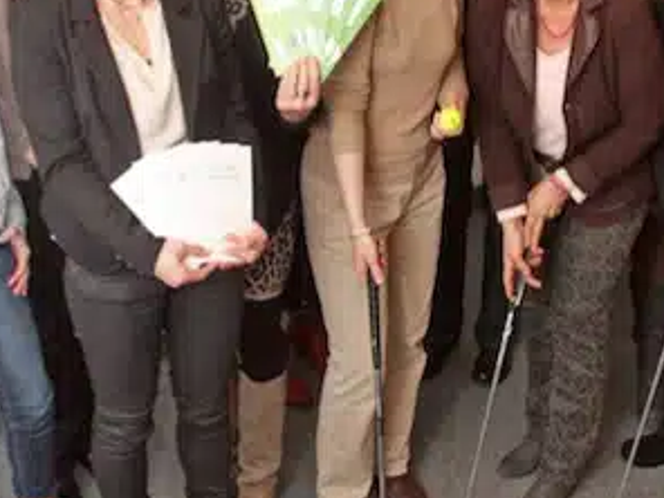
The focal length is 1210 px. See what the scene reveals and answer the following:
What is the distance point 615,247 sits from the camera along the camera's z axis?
265 cm

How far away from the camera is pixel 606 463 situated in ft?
10.2

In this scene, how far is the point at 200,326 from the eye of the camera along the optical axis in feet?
7.71

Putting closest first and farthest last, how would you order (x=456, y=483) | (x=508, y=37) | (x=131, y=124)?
(x=131, y=124), (x=508, y=37), (x=456, y=483)

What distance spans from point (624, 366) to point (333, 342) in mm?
1269

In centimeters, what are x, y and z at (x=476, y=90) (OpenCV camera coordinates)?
(31, -34, 259)

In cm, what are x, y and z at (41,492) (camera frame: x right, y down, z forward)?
(-62, 52, 268)

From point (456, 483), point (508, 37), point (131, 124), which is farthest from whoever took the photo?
point (456, 483)

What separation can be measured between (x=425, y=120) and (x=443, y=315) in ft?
3.76

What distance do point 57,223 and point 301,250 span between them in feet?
3.52

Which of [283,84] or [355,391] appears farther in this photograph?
[355,391]

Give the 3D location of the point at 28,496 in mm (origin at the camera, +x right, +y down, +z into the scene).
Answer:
(-646, 528, 2685)

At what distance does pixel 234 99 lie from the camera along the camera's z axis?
225 centimetres

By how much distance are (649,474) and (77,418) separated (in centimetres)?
143

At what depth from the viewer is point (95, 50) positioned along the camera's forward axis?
6.83 ft

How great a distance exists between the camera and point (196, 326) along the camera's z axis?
235 centimetres

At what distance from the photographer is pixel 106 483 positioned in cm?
244

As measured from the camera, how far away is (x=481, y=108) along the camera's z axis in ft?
8.58

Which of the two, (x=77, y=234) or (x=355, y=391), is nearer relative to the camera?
(x=77, y=234)

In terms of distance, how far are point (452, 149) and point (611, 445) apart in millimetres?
903

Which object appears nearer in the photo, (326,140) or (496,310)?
(326,140)

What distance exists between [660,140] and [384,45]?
2.20ft

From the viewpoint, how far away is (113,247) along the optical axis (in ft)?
7.10
